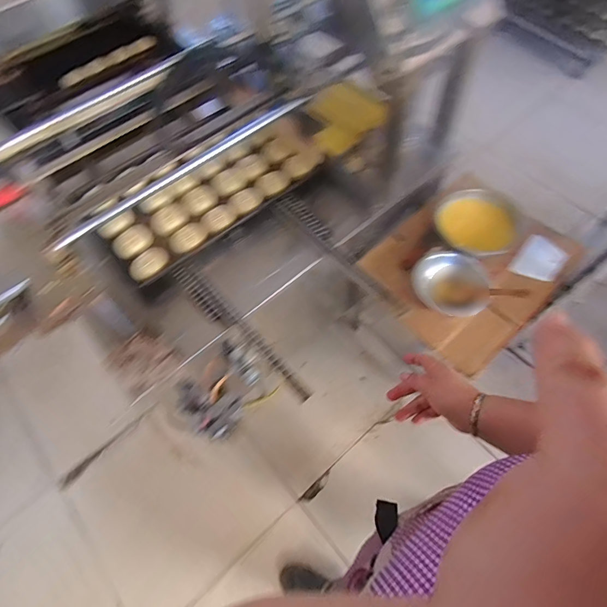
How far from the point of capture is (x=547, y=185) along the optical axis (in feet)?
6.53

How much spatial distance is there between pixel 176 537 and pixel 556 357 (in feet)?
4.88

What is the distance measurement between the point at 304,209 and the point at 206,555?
115.0 centimetres

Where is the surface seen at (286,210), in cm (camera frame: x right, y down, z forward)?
(-4.4, -24.5, 103.0)

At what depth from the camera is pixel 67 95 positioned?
4.367ft

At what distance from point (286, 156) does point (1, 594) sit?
61.92 inches

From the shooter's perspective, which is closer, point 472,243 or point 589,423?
point 589,423

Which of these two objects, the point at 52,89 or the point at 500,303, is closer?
the point at 500,303

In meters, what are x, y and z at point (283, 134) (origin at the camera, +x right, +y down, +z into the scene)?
(-0.056, -0.459, 1.055)

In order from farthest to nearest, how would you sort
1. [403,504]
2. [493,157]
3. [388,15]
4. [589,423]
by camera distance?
[493,157], [403,504], [388,15], [589,423]

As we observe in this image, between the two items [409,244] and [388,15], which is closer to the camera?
[388,15]

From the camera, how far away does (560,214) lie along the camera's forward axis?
188.0 cm

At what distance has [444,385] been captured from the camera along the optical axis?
554mm

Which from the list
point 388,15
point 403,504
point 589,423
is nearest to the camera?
point 589,423

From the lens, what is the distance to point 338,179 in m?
1.06

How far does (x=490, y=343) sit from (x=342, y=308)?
2.262ft

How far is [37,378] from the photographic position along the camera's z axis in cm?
160.1

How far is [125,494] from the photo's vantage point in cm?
133.6

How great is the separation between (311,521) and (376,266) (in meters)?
0.86

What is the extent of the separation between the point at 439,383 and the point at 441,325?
0.47 metres

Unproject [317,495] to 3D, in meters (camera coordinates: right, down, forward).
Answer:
(0.049, 0.649, 1.314)

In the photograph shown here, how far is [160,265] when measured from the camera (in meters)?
0.92

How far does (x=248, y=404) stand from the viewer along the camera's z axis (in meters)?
1.43
